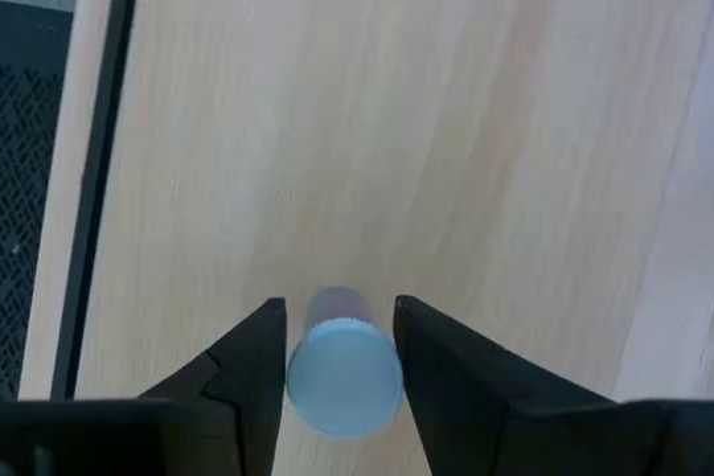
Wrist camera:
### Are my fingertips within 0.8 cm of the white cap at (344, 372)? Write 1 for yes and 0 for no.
0

